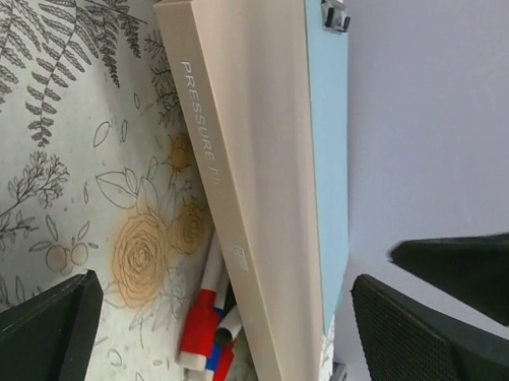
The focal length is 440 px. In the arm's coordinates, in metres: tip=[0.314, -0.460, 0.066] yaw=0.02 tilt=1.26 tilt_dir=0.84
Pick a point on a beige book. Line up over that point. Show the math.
Beige book: at (232, 21)
Spot straight below the gripper: (103, 265)
Offset right in the image: about 0.022 m
Offset up in the image: about 0.093 m
Image right, in the arm's axes = (cos(yaw), sin(yaw)) = (cos(0.02), sin(0.02)) = (1.000, 0.020)
Image up, in the arm's axes = (-sin(yaw), cos(yaw)) = (-0.020, 1.000)
Move = offset right * image right + offset up * image up = 0.022 * (1.000, 0.020) + 0.093 * (-0.020, 1.000) = (0.020, 0.093) m
New position = tip + move = (0.314, -0.460) + (0.020, 0.093) = (0.334, -0.367) m
Length of the move = sqrt(0.020^2 + 0.093^2) = 0.095 m
Lined up before the move (within 0.02 m)? 0.095 >= 0.02, so no
